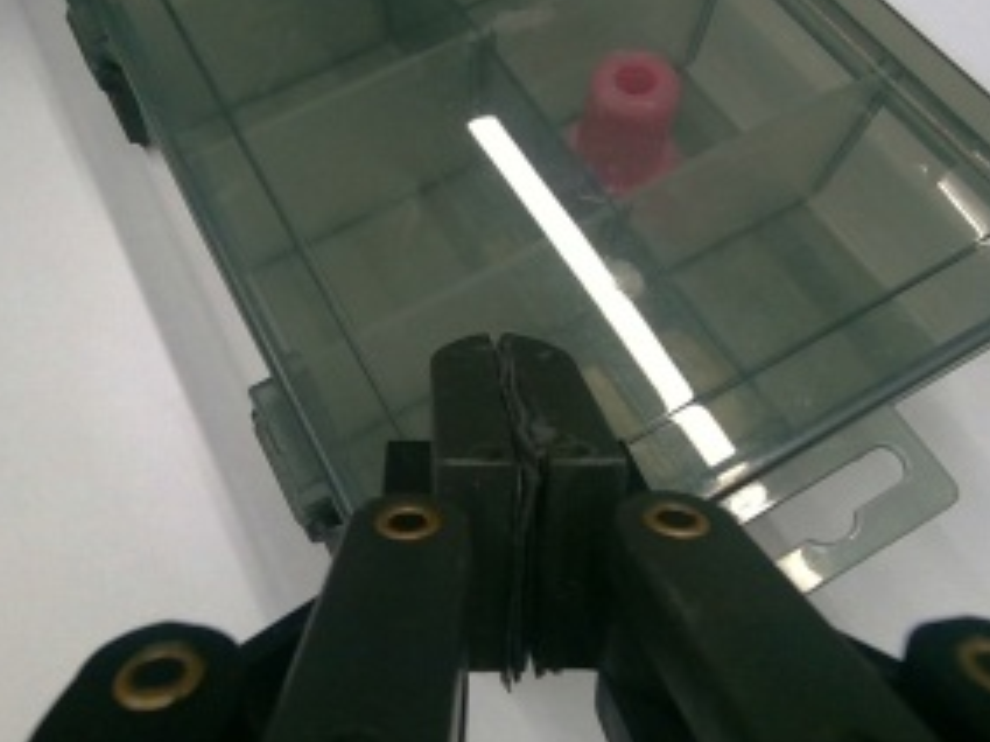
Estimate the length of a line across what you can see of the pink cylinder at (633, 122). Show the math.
Real size: about 1.9 cm
Endpoints: (584, 106), (674, 136)
Size in pixels = sqrt((674 - 584)^2 + (136 - 106)^2) = 95 px
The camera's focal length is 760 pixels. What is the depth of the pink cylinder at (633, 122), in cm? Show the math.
Depth = focal length * real size / size in pixels = 760 * 1.9 / 95 = 15.2 cm
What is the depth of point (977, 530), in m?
0.148
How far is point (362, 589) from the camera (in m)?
0.062
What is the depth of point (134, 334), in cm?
17.5
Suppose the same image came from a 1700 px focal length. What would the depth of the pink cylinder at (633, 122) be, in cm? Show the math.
Depth = focal length * real size / size in pixels = 1700 * 1.9 / 95 = 34.0 cm
